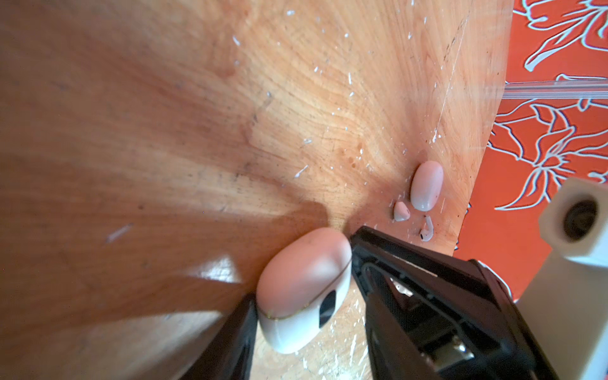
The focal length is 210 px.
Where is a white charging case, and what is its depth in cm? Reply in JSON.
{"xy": [305, 279], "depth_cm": 8.7}
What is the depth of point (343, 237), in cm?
10.7
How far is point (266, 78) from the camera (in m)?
0.08
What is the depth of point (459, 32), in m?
0.22
